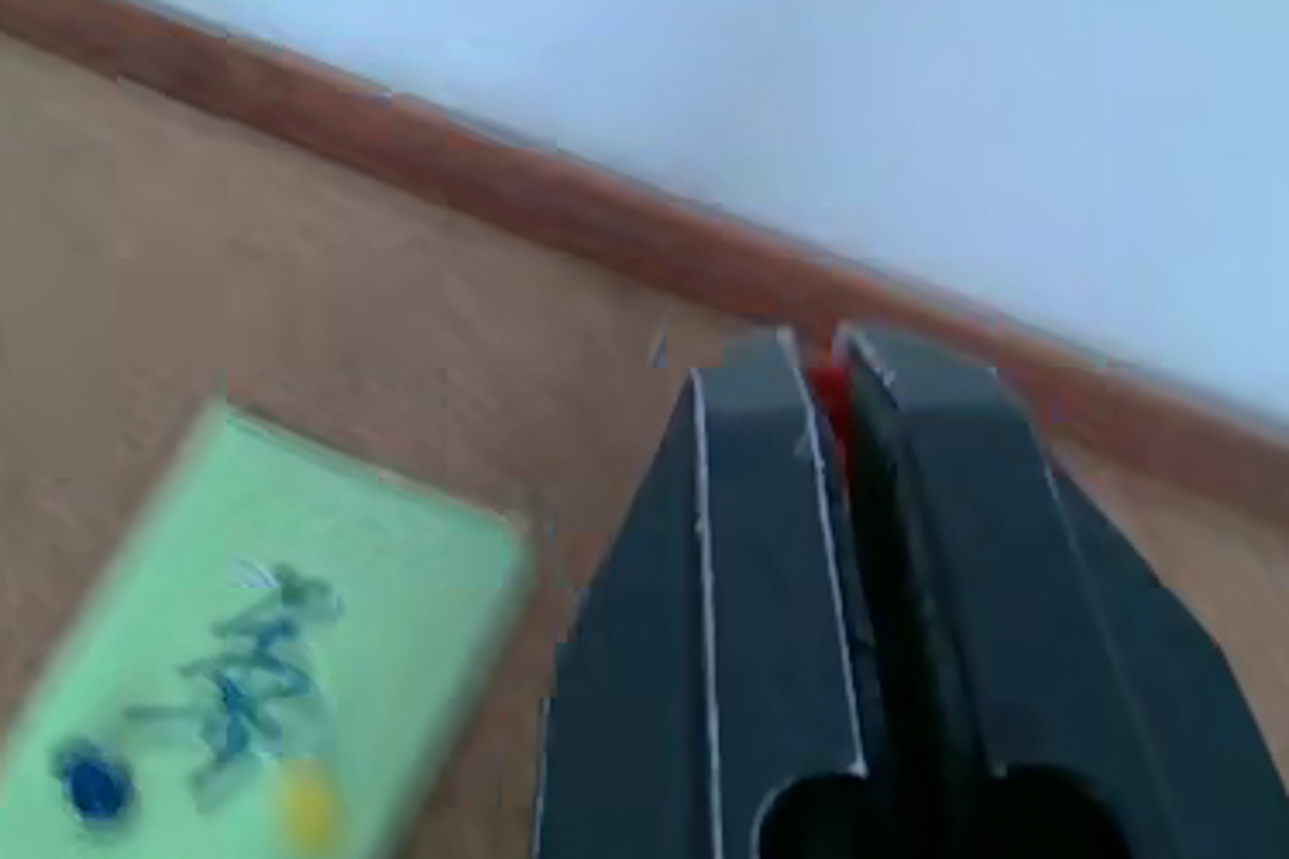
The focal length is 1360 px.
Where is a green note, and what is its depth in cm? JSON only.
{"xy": [359, 589], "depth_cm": 19.4}
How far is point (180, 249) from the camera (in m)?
0.23
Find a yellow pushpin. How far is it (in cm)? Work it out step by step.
Position in the image: (311, 812)
Edges: (304, 761), (318, 856)
Apparent span = sqrt((318 - 304)**2 + (856 - 761)**2) = 96 px
Real span ~ 1.2 cm
Distance from the camera = focal length * real span / apparent span = 1360 * 1.2 / 96 = 17.0 cm
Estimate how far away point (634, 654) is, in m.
0.07
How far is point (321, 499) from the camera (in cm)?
20.2
